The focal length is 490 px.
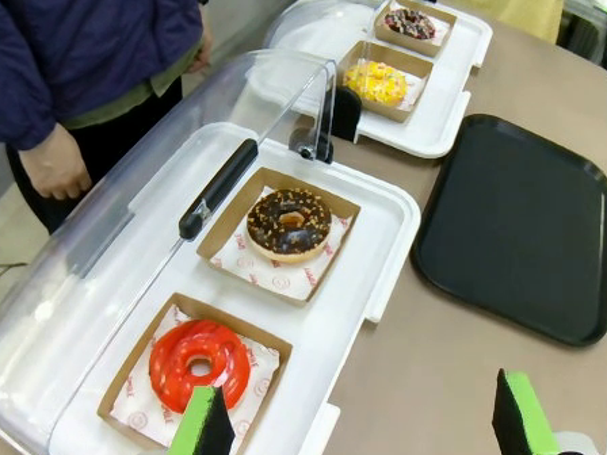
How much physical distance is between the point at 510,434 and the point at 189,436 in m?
0.08

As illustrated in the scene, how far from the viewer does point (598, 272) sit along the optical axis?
55.9 centimetres

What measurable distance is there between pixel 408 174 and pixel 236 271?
0.891 ft

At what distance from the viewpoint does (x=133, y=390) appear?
420mm

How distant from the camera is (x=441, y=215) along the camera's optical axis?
0.59 metres

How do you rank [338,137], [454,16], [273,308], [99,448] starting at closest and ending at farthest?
[99,448], [273,308], [338,137], [454,16]

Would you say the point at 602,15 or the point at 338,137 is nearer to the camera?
the point at 338,137

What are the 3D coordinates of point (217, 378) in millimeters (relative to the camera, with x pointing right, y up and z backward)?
(-78, -133, -416)

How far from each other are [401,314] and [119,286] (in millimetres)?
303

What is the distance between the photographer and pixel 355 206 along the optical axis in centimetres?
55.8

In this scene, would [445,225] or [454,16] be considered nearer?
[445,225]

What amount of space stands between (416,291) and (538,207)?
0.24 metres

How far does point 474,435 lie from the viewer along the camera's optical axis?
42.7 centimetres

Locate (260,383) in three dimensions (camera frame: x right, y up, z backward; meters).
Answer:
(-0.041, -0.145, -0.437)

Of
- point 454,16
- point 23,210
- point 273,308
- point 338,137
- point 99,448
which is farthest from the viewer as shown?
point 23,210

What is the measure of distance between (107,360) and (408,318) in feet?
1.03

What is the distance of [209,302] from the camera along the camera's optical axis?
0.49m

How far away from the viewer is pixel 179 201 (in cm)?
57.4

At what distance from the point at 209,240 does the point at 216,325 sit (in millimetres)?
104

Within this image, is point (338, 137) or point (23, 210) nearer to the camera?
point (338, 137)

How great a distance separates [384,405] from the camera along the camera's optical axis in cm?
44.4

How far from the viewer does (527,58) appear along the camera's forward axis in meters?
0.88

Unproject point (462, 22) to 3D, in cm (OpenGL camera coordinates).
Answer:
(30.6, 40.9, -87.2)
